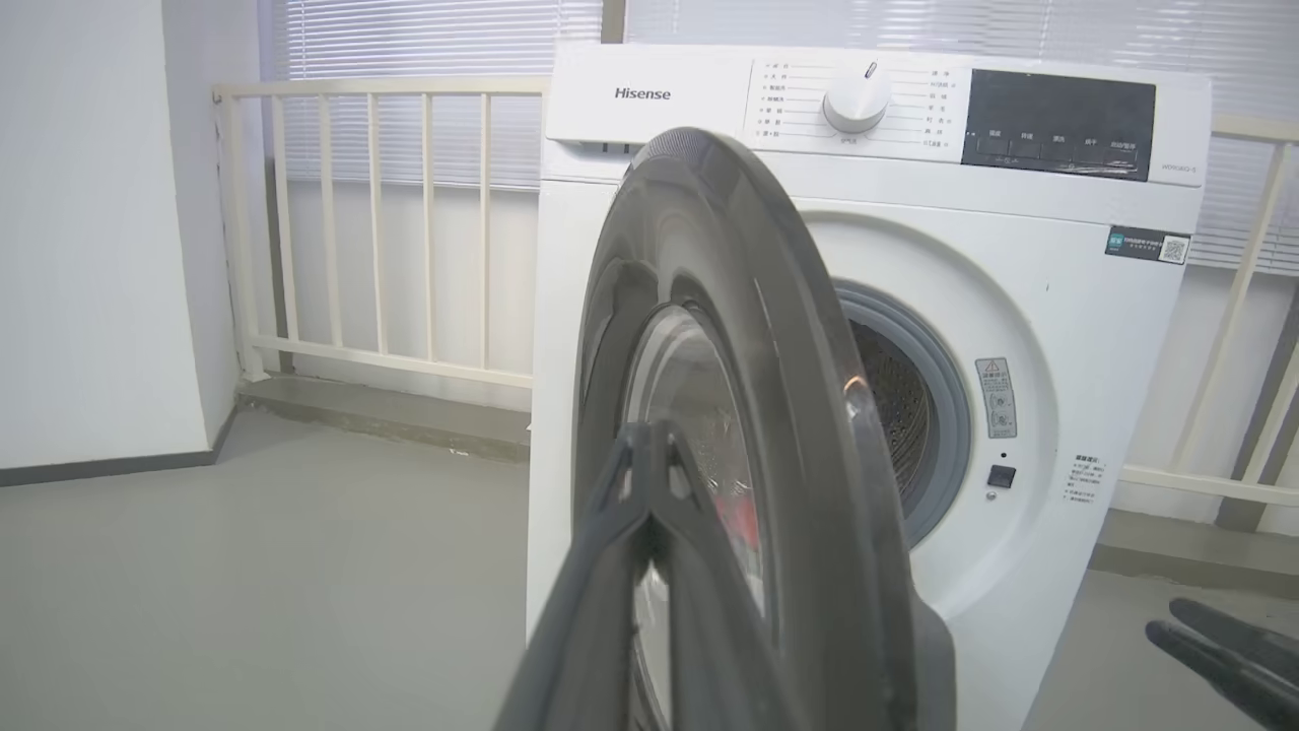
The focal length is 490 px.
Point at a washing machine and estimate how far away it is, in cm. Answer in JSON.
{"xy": [989, 179], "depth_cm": 41.9}
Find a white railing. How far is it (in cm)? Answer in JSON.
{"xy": [484, 87], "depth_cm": 130.4}
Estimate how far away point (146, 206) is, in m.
1.171
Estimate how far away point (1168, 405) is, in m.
1.276
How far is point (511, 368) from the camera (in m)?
1.558
